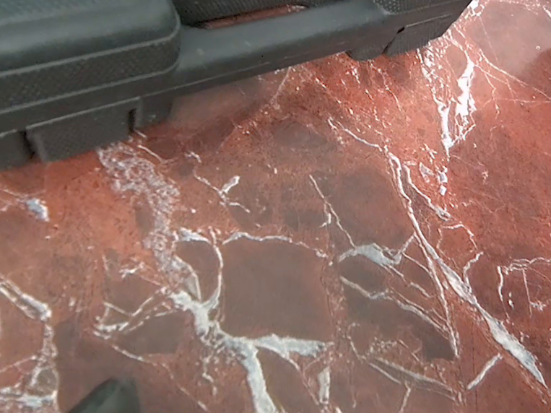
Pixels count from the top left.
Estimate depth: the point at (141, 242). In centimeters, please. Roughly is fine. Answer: 19 centimeters
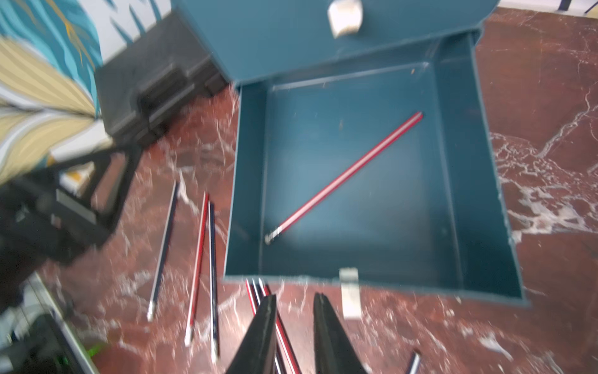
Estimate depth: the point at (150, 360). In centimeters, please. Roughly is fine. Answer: 28 centimeters
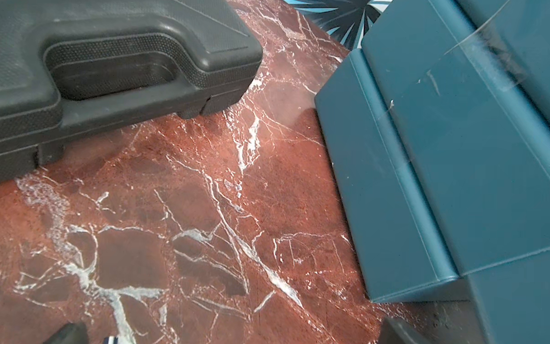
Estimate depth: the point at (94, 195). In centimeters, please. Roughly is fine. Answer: 19 centimeters
